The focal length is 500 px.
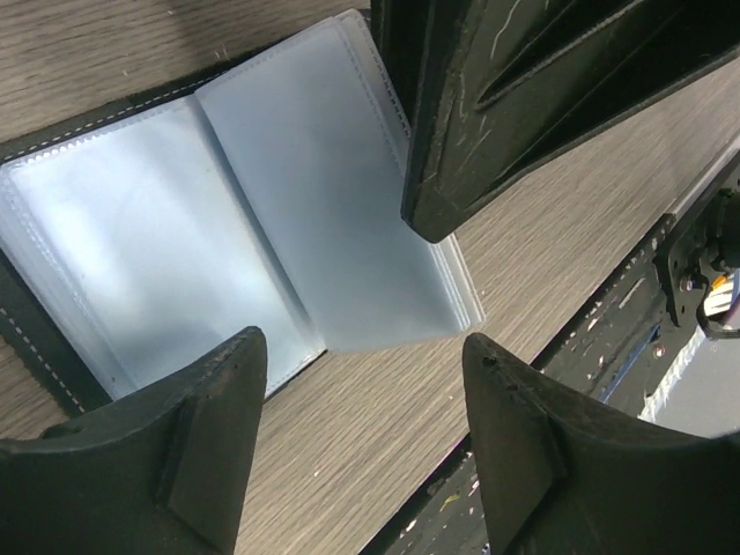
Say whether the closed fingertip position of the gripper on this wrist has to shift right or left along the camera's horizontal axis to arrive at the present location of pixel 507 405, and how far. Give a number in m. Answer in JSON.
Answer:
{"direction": "right", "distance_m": 0.029}

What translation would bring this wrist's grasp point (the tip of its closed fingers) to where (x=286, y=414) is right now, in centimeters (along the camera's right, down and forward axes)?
(-2.8, 3.1, 3.3)

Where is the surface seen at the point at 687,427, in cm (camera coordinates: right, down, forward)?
(27.1, 12.8, 42.2)

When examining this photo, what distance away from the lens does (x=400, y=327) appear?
150 millimetres

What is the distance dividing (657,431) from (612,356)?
0.29 meters

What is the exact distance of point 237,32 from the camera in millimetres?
160

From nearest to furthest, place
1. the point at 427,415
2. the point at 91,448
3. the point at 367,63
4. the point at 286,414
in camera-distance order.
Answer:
the point at 91,448 < the point at 367,63 < the point at 286,414 < the point at 427,415

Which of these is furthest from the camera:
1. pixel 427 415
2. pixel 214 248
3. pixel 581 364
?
pixel 581 364

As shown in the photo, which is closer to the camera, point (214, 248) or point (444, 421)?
point (214, 248)

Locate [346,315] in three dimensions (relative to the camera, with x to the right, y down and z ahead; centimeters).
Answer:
(-0.8, 1.2, 16.0)

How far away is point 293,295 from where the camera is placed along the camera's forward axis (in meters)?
0.17

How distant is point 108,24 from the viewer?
13.7 cm

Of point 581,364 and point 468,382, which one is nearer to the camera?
point 468,382

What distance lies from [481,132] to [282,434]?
0.13 m

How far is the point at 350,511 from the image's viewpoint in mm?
205

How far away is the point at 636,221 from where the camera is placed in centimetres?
34.2

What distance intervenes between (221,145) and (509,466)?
0.386 ft

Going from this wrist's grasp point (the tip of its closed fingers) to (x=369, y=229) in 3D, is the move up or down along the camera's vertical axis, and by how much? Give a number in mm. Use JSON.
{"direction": "up", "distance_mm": 32}

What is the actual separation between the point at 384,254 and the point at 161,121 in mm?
73

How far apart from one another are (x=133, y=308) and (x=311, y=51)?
0.08 m

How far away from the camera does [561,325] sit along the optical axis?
11.49 inches

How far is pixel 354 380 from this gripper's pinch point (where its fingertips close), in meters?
0.06

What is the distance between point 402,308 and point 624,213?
249 millimetres

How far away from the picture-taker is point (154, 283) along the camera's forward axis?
141mm

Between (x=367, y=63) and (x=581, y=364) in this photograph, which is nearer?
(x=367, y=63)

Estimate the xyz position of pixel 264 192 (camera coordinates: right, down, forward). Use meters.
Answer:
(-0.032, -0.025, 0.149)

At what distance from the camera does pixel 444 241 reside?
0.433 ft
